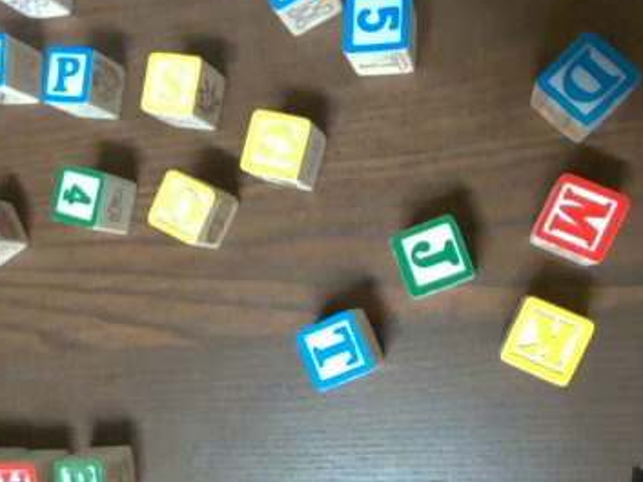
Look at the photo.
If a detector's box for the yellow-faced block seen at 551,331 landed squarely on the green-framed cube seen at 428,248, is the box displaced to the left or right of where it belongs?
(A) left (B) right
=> A
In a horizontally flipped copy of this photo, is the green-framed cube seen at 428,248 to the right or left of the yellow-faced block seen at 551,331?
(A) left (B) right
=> B
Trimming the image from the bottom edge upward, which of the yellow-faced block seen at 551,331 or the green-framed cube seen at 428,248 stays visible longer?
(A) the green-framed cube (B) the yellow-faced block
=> A
